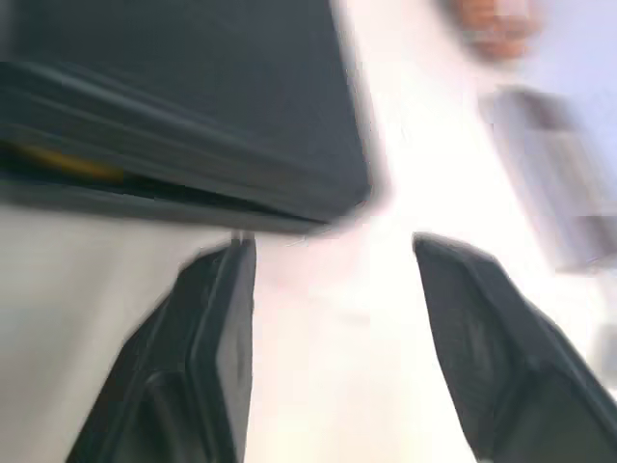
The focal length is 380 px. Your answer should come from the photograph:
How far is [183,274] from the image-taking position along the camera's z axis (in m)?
0.07

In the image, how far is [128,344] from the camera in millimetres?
62

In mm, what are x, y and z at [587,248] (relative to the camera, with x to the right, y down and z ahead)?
(350, 19, 469)

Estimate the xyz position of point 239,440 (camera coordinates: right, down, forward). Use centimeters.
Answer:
(-1.2, 3.7, 6.8)

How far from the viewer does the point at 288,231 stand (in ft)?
0.75

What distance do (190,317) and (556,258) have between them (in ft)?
1.71

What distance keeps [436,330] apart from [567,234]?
0.47m

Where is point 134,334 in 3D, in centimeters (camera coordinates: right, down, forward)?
(-2.9, 1.7, 6.3)

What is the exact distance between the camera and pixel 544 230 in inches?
18.71

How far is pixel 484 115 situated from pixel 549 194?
0.457 feet

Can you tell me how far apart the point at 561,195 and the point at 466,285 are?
527 mm

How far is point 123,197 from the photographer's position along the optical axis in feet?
0.49

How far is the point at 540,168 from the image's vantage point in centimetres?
49.5

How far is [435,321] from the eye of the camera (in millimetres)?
89

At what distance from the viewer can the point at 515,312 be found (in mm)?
62

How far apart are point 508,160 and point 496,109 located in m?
0.07

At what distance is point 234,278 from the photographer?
70mm
